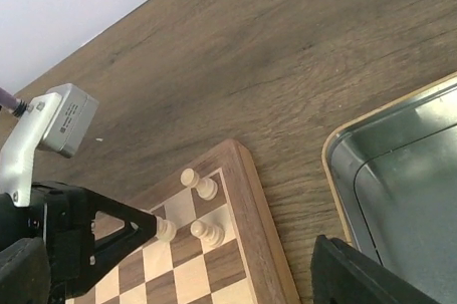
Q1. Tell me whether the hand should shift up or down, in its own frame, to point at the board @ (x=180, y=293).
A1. down

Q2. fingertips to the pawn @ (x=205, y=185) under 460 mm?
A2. yes

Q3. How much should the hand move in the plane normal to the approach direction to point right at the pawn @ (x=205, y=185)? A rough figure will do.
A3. right by 22 mm and down by 106 mm

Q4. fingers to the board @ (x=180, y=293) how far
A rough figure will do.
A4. 219 mm

